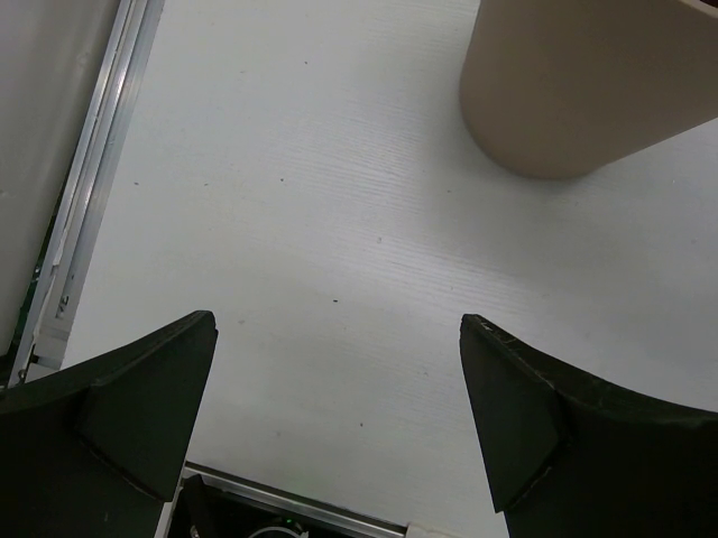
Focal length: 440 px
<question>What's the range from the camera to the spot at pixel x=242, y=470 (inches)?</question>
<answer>15.4in</answer>
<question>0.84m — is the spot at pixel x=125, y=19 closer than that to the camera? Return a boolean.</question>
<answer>True</answer>
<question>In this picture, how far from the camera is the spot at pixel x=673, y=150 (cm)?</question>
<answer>37.8cm</answer>
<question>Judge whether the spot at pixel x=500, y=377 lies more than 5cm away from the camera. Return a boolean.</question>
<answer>True</answer>
